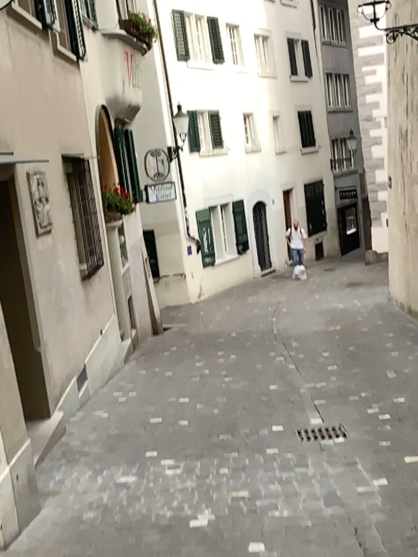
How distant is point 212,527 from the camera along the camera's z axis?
176 inches

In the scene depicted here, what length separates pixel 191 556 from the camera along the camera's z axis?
4099 mm

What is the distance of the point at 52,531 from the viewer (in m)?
4.55

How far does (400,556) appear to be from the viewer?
3.92 metres
